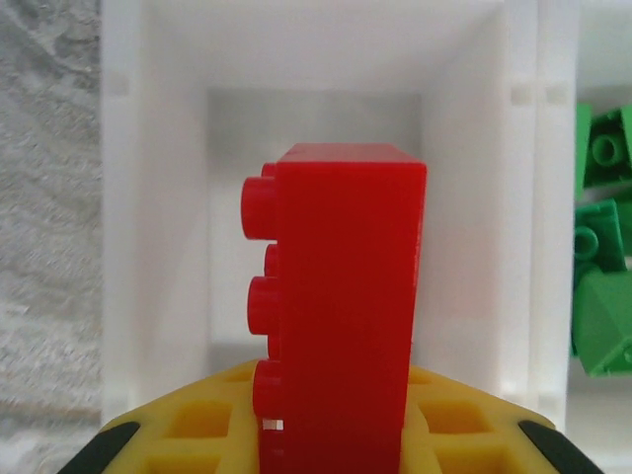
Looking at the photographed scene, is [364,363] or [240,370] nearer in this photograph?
[364,363]

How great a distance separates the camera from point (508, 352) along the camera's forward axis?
11.0 centimetres

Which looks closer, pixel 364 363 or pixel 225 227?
pixel 364 363

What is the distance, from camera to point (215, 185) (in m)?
0.18

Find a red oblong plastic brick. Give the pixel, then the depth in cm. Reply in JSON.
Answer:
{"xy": [341, 306], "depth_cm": 5.7}

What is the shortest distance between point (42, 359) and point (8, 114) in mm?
116

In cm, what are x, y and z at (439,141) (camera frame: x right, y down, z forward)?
(4.7, -3.8, 15.2)

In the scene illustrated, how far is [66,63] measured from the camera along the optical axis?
0.18 meters

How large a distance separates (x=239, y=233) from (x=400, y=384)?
134 mm

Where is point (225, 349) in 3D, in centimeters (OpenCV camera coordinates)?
(-4.5, 5.2, 18.2)

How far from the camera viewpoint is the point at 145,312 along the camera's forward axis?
0.11 meters

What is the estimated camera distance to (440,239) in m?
0.15

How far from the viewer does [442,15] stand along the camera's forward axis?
0.365 ft

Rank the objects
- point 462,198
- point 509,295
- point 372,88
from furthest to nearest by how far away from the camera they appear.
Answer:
point 372,88 → point 462,198 → point 509,295

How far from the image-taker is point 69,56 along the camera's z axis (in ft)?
0.58

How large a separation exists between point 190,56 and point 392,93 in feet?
0.29

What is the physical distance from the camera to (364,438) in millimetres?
62
